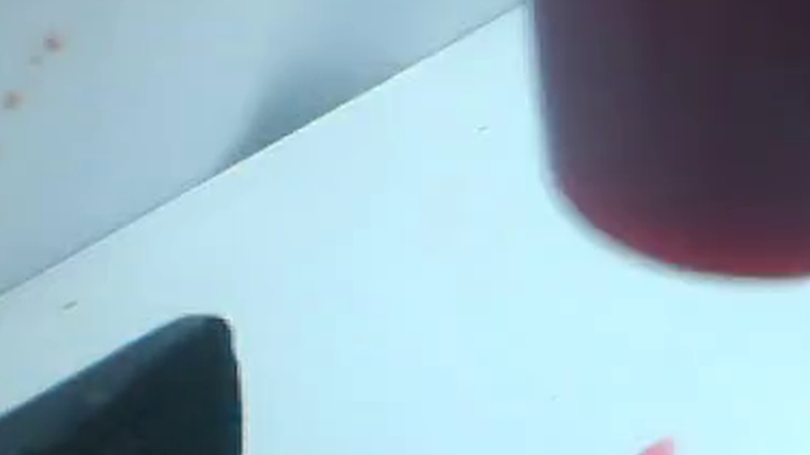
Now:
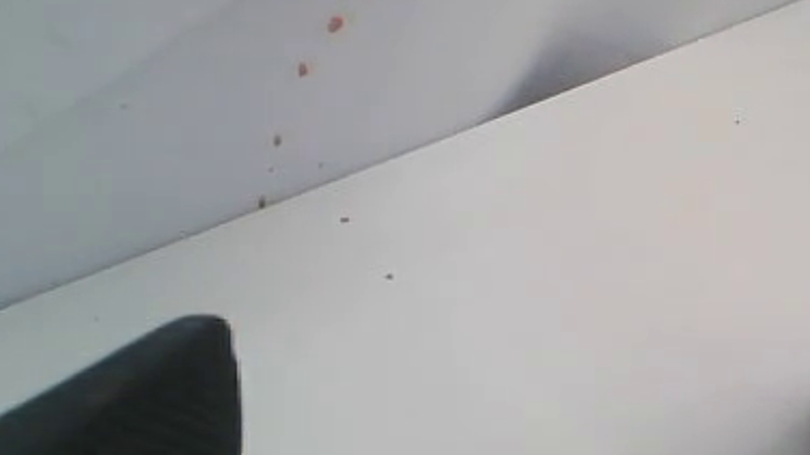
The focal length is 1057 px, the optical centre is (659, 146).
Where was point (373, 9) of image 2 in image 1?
[55, 80]
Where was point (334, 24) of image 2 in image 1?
[11, 100]
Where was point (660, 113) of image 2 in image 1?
[402, 130]
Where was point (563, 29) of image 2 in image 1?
[283, 63]
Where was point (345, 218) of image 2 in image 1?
[72, 303]
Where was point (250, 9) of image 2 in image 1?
out of view
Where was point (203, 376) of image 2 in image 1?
on the gripper
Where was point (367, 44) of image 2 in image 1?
[56, 118]
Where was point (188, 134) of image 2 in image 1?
out of view
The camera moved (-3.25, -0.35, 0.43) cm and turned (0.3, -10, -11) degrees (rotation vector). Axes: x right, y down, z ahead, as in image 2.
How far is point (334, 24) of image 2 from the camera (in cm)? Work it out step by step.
Match in image 1: (11, 100)
Lens distortion: too large to triangulate
Depth by eye ≈ 46.2 cm
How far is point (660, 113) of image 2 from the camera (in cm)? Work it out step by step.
Match in image 1: (402, 130)
Lens distortion: small
Corrected for the turn = (402, 130) rotated by (-0.3, 10, 11) degrees = (597, 106)
Parallax in x = 597 - 660 = -63 px
Pixels from centre = 597 - 659 = -62 px
Depth = (focal length · move right - pixels from centre · move ahead) / parallax = (1057 · (-3.25) - (-62) · 0.43) / (-63) = (-3435.25 - (-26.66)) / (-63) = -3408.59 / (-63) = 54.1 cm
